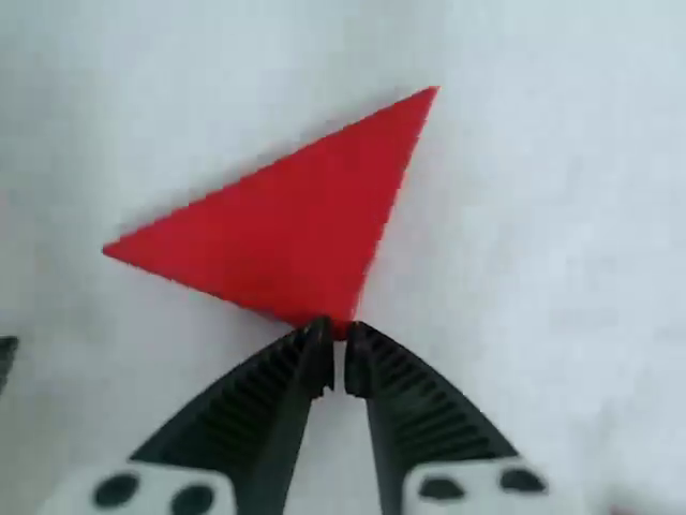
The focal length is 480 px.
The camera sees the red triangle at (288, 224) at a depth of 5.3 in.
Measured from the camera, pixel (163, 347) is 5.4 in away.
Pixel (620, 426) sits 5.5 in from the camera.
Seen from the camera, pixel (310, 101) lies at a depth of 5.3 in.
